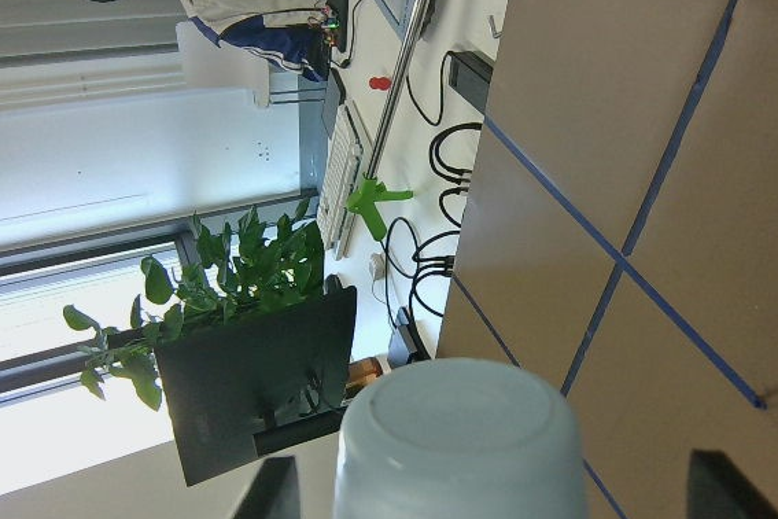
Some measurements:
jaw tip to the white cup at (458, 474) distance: 0.031 m
